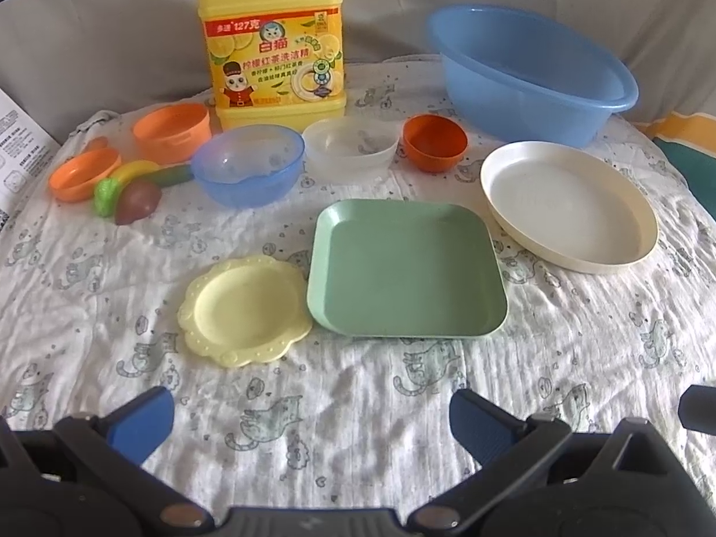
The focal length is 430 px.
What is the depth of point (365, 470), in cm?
22.7
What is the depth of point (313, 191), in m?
0.40
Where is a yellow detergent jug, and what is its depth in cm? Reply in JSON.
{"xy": [271, 25], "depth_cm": 37.7}
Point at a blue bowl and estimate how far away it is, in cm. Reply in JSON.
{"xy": [548, 93], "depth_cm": 33.9}
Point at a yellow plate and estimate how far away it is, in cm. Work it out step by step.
Location: (242, 313)
Edges: (179, 323), (305, 301)
Size in the image = √((305 - 179)² + (323 - 301)²) = 128 px
Physical size ≈ 9.2 cm
Depth = focal length · physical size / size in the image = 430 · 9.2 / 128 = 30.9 cm
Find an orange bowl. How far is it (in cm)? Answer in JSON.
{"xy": [436, 142], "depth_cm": 41.5}
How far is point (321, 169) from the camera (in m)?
0.39
